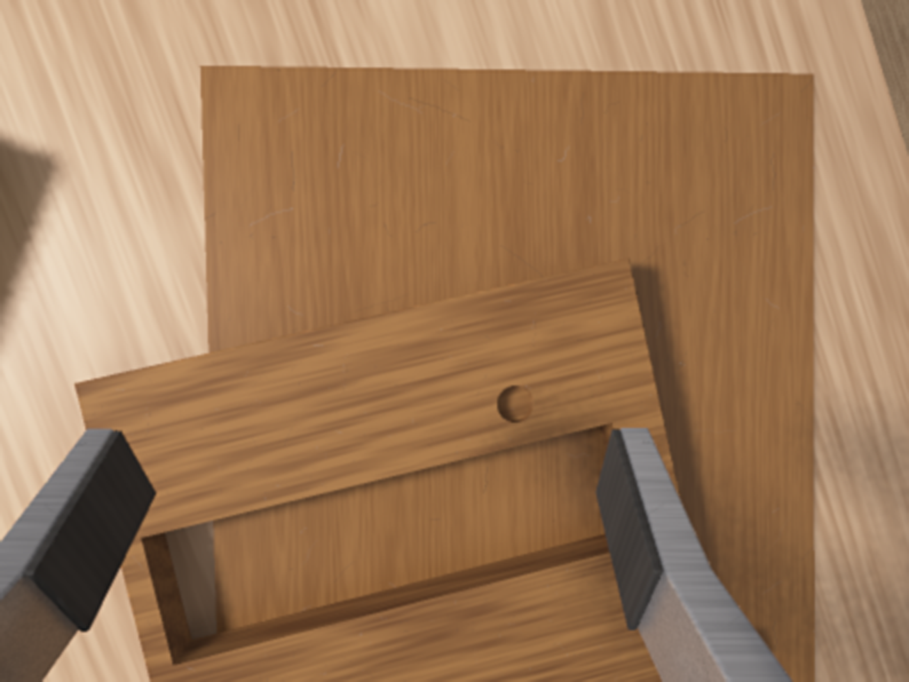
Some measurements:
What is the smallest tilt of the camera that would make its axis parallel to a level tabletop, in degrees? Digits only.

86

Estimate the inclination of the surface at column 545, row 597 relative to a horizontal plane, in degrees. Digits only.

0

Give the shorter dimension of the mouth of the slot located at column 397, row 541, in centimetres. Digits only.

5

